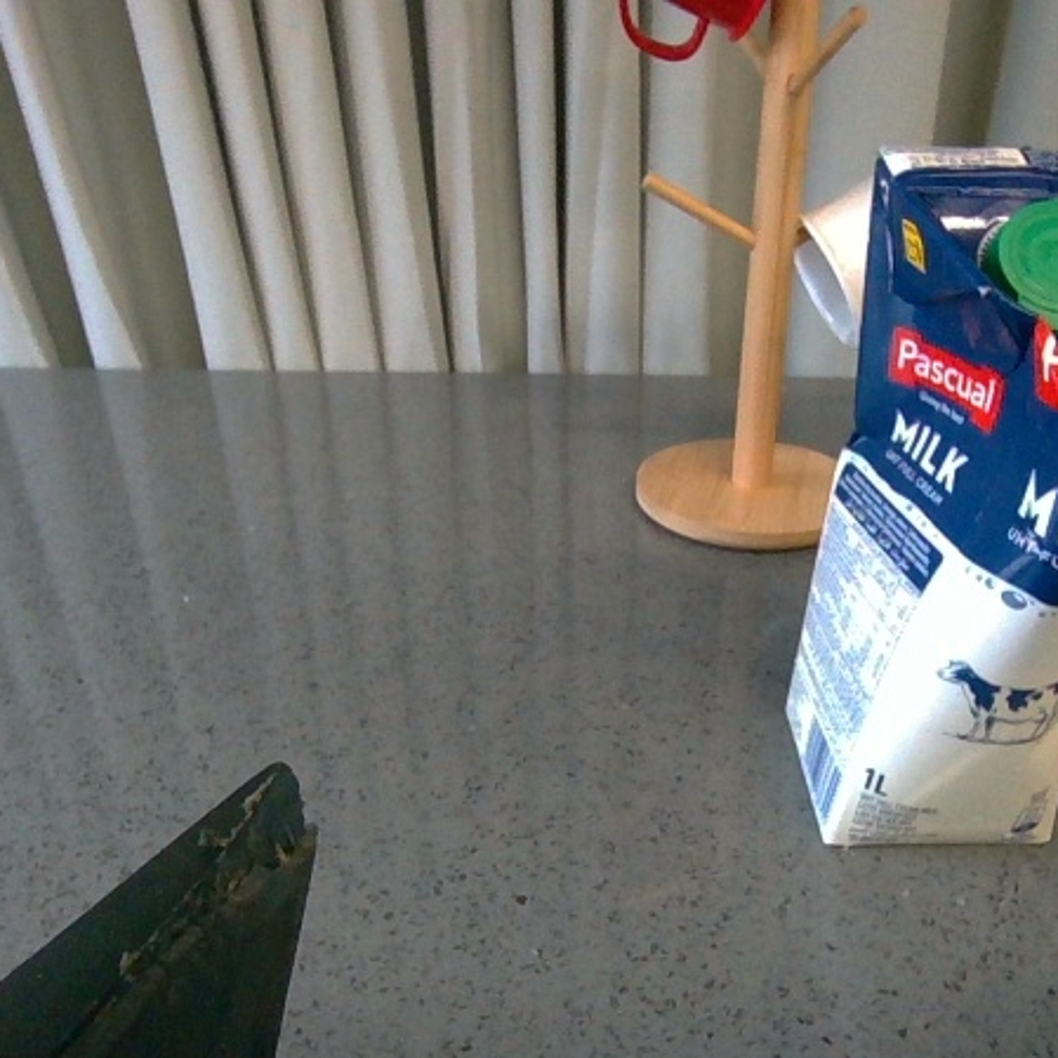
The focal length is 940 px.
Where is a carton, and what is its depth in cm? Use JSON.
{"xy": [936, 672], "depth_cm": 25.5}
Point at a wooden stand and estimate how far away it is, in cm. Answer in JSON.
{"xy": [748, 493], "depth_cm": 50.7}
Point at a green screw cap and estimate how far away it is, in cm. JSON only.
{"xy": [1052, 258], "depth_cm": 22.3}
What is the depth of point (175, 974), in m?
0.073
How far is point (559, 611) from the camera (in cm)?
42.5
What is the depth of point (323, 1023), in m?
0.243
